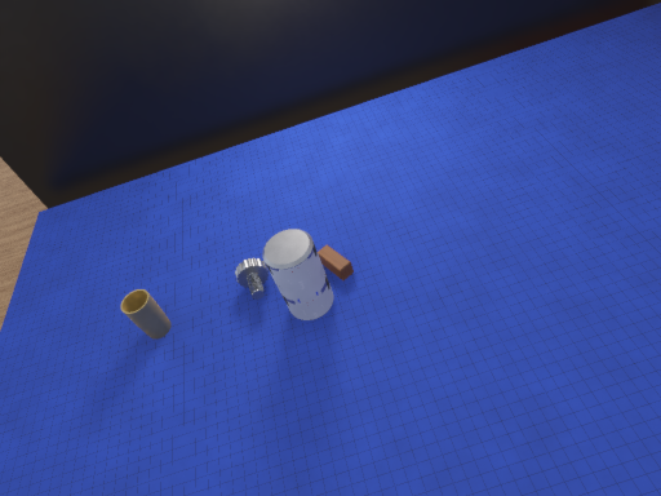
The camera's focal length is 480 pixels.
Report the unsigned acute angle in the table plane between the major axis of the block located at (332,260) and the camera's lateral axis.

50 degrees

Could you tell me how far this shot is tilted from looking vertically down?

44 degrees

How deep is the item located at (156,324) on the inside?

2.7 inches

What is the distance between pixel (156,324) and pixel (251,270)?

6.0 inches

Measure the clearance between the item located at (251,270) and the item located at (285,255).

1.3 inches

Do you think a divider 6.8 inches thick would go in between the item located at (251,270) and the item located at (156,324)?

nope

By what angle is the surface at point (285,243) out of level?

0 degrees

